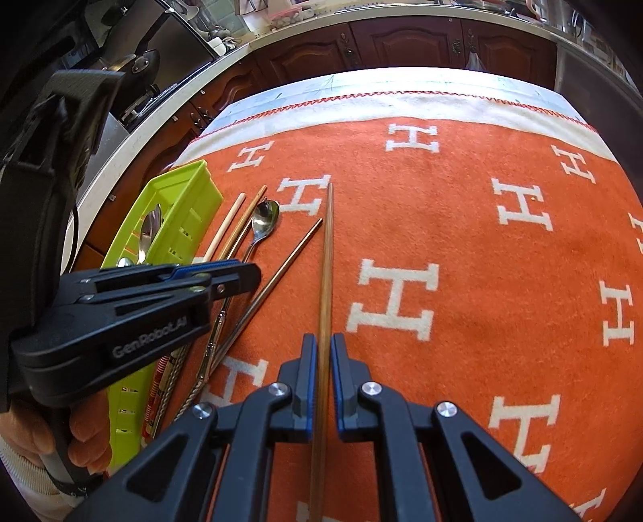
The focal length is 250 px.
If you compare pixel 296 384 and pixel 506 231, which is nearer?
pixel 296 384

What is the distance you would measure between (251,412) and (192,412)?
0.82 inches

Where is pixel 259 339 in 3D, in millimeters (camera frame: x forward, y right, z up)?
(145, -39, -38)

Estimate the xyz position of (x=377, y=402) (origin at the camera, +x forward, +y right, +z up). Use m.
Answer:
(0.072, 0.018, -0.041)

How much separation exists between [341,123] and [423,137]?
0.089m

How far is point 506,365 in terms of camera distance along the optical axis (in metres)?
0.094

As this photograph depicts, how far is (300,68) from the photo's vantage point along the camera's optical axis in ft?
2.073

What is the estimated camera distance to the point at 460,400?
0.314 feet

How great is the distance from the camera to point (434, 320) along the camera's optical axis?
11.8 centimetres

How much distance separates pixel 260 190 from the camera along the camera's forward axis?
0.666 feet

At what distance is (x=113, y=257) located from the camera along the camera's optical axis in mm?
201

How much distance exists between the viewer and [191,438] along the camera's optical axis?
0.176ft

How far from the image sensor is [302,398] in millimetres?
78

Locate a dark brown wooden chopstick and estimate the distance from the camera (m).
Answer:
(326,265), 0.149 m

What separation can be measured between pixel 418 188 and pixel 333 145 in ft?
0.319

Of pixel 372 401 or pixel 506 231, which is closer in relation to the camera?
pixel 372 401

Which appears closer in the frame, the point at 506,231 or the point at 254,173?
the point at 506,231
